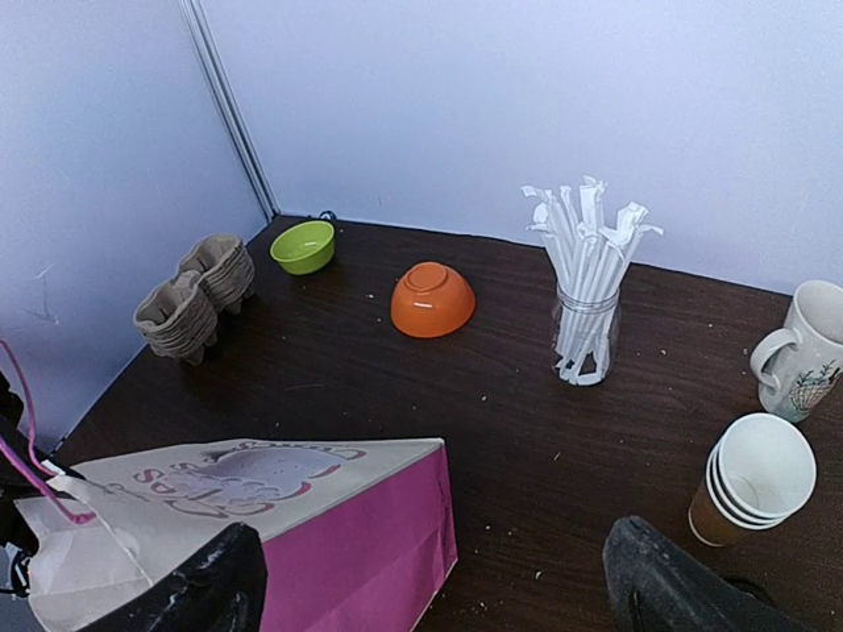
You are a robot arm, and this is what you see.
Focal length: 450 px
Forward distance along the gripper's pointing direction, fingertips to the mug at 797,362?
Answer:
roughly 219 mm
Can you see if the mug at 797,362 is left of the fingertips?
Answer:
no
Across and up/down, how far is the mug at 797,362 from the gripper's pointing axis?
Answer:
right by 356 mm, down by 87 mm
